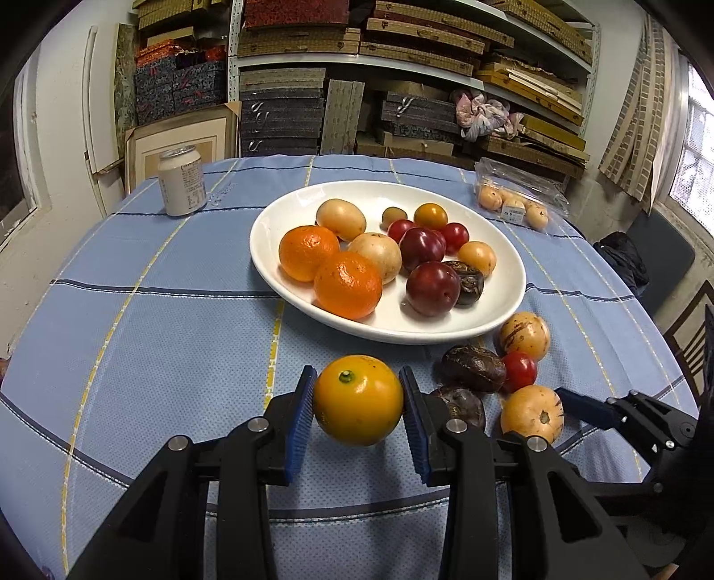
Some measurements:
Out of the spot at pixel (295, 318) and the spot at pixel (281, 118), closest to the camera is the spot at pixel (295, 318).
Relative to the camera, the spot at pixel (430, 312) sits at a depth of 190 millimetres.
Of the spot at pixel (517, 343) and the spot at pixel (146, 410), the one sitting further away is the spot at pixel (517, 343).
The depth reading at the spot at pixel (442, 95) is 1029 millimetres.
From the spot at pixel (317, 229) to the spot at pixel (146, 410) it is 182 millimetres.
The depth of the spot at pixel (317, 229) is 202 millimetres.
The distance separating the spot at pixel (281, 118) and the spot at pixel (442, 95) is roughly 793 millimetres.
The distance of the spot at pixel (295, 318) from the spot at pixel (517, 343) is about 168 millimetres.
